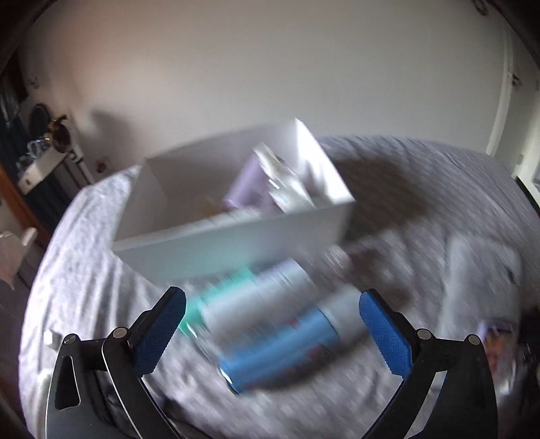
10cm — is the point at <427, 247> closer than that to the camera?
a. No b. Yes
a
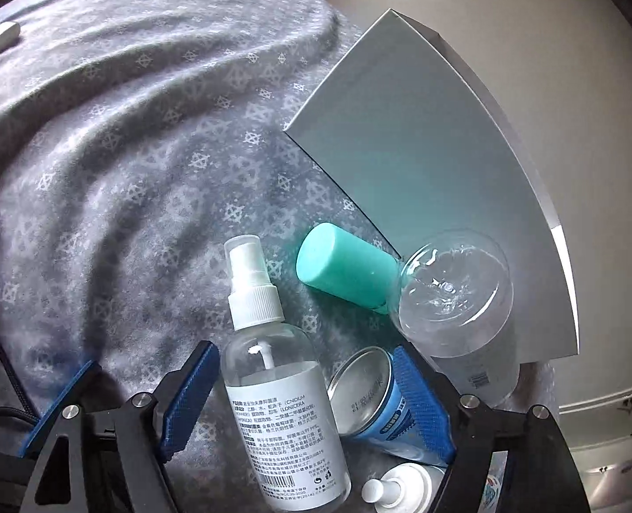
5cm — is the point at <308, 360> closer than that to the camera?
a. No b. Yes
a
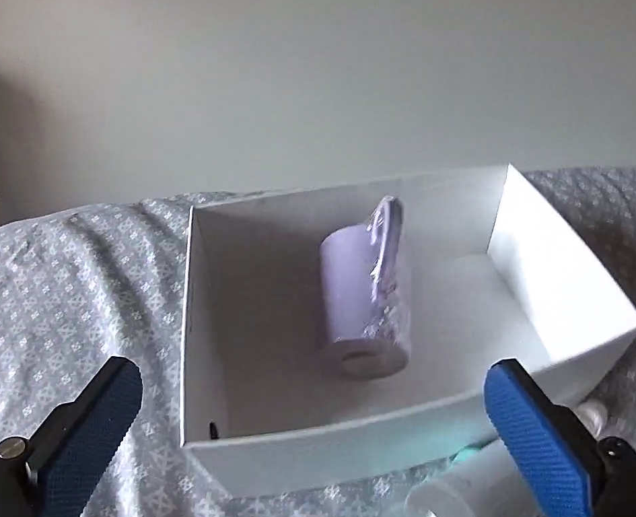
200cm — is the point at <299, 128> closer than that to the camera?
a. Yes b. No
a
